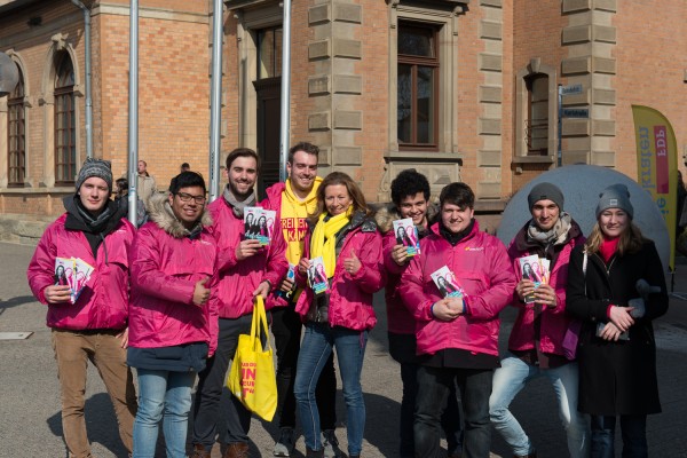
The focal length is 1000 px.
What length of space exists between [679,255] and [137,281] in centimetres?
1626

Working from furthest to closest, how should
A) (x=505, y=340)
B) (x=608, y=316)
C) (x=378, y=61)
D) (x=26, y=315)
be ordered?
1. (x=378, y=61)
2. (x=26, y=315)
3. (x=505, y=340)
4. (x=608, y=316)

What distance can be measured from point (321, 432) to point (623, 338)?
2173mm

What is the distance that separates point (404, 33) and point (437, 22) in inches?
27.4

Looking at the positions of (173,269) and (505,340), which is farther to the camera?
(505,340)

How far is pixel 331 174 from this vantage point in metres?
6.40

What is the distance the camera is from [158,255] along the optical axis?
5684 millimetres

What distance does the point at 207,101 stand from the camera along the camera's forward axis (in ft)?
73.8

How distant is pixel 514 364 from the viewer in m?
5.93

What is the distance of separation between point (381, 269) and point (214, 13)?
9.81 metres

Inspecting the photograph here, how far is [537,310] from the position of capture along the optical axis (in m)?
5.89

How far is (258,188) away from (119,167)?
3.48 metres

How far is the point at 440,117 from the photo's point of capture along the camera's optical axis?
1941cm

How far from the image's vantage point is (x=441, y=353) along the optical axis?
18.4 feet

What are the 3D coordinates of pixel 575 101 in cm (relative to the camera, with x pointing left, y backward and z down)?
(-461, -1988, -254)

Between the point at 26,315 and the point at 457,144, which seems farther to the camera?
the point at 457,144

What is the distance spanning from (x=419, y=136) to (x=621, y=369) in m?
14.0

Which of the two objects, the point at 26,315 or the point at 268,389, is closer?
the point at 268,389

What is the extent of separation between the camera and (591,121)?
19547 millimetres

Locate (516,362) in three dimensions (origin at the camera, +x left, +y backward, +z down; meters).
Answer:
(-1.03, -5.94, 0.79)

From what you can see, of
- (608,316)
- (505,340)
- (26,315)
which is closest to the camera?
(608,316)

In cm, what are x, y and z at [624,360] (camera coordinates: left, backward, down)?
(-155, -551, 72)

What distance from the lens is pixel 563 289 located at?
5.76 m
